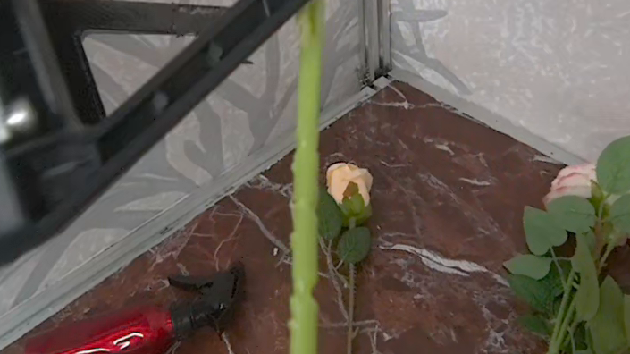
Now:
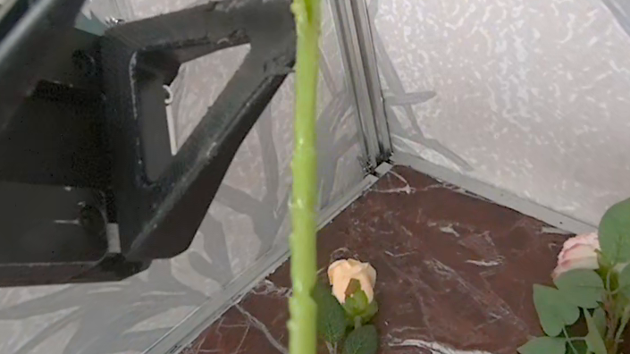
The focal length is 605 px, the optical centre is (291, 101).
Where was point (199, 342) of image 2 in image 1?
[192, 226]
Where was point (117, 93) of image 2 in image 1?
moved
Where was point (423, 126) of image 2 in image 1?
[427, 45]
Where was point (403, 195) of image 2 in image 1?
[401, 110]
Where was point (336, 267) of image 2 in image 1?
[335, 170]
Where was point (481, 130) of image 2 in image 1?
[486, 56]
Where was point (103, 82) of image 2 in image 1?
moved
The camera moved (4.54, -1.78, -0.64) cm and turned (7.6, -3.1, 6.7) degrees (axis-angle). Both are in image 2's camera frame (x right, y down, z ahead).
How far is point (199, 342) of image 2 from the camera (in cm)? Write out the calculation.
Match in image 1: (192, 226)
Lens distortion: small, but non-square pixels can throw off triangulation
Depth ≈ 63.1 cm
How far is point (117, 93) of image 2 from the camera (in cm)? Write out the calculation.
Match in image 1: it moved, so can't triangulate
Depth ≈ 17.9 cm
